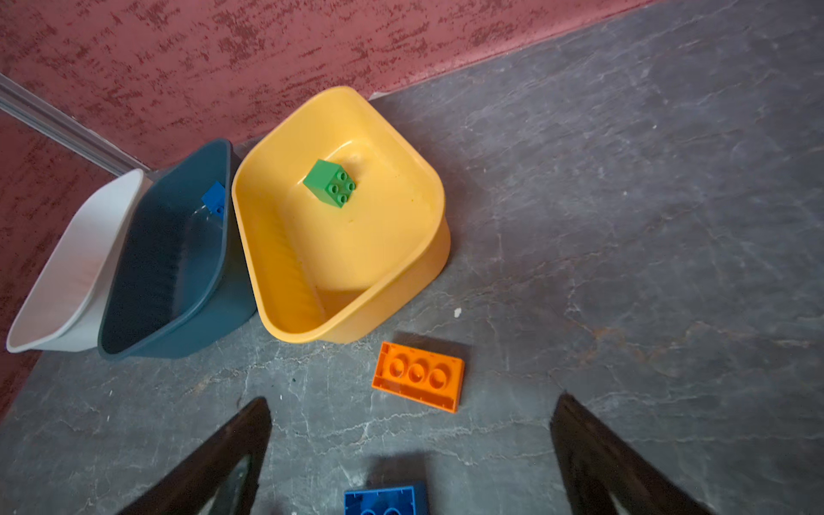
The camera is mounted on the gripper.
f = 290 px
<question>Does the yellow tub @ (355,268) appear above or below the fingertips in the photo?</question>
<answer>The yellow tub @ (355,268) appears above the fingertips in the photo.</answer>
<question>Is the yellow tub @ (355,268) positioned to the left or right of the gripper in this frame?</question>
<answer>From what I can see, left.</answer>
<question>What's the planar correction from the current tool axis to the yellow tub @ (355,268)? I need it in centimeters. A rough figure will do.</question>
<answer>Go 5cm left and 5cm down.</answer>
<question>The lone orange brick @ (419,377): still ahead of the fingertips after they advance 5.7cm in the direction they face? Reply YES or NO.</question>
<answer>YES</answer>
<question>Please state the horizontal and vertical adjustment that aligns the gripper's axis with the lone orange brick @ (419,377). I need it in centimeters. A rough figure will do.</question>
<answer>The gripper should go 1cm right and 8cm down.</answer>
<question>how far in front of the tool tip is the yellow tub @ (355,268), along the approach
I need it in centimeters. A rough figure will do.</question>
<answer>18cm.</answer>
